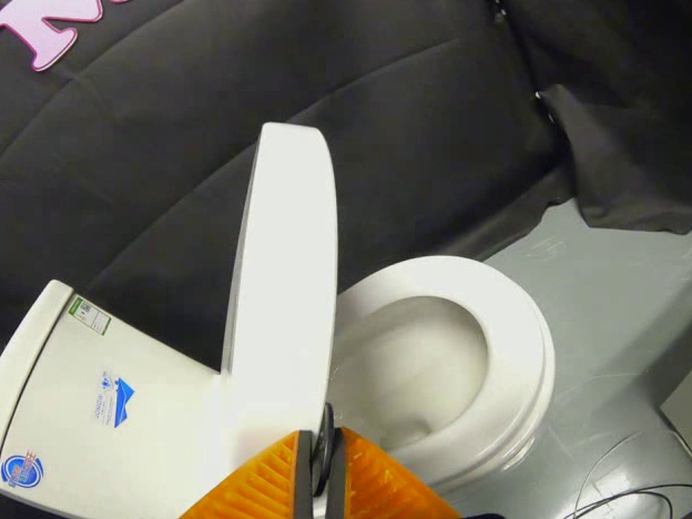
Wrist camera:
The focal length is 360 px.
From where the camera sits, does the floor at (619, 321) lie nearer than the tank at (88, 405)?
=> no
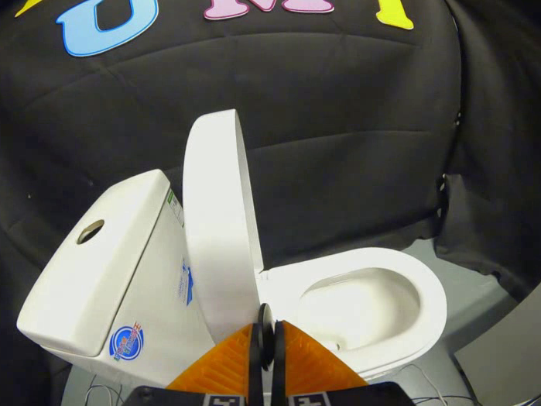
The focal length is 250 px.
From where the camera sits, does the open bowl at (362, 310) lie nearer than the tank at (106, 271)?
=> no
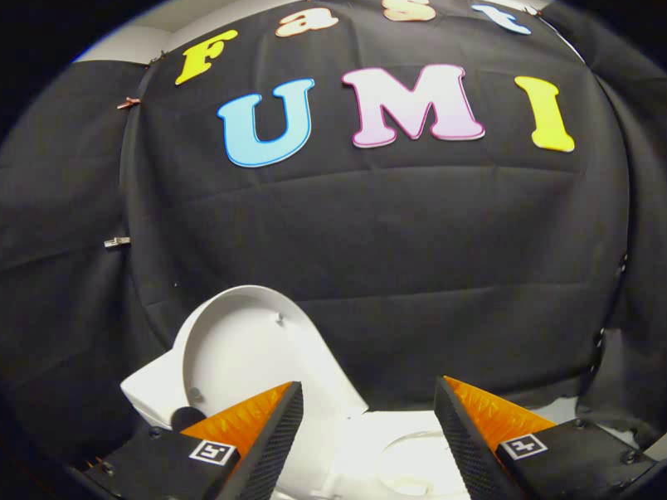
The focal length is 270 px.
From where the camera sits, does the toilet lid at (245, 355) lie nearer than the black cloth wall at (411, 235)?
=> yes
